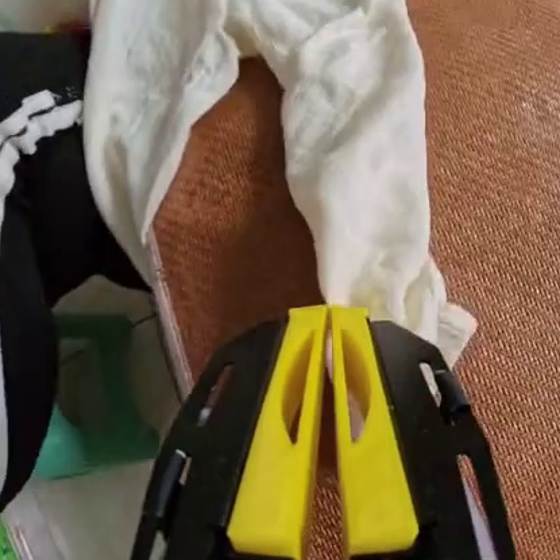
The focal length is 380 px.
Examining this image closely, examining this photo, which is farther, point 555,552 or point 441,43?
point 441,43

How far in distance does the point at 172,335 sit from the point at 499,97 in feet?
1.104

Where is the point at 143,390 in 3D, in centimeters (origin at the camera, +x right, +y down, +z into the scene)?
(-35.5, 27.2, 92.3)

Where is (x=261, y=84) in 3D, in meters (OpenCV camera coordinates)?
(-0.021, -0.171, 0.315)

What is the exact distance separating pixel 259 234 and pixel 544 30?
13.72 inches

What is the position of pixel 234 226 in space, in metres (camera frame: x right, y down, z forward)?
(-0.036, -0.042, 0.297)

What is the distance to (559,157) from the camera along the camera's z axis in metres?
0.248

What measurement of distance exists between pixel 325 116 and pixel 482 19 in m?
0.212

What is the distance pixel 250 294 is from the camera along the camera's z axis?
28.3 centimetres

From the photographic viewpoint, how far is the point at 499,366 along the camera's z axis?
22.7 centimetres

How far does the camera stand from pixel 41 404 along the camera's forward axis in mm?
418

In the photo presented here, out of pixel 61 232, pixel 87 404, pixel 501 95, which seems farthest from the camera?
pixel 87 404

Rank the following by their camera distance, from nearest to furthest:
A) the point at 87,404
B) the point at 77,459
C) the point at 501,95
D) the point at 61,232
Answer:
the point at 501,95, the point at 61,232, the point at 77,459, the point at 87,404

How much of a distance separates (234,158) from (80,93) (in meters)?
0.191

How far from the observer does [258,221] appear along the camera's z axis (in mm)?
291

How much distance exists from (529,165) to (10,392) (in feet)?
1.760

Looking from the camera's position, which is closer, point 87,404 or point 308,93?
point 308,93

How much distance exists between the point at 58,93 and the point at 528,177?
1.372 feet

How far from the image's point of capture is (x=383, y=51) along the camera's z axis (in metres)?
0.273

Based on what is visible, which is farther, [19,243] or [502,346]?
[19,243]

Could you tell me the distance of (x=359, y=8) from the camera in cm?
28.6

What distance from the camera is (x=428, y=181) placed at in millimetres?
261

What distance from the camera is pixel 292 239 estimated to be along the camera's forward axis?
11.02 inches
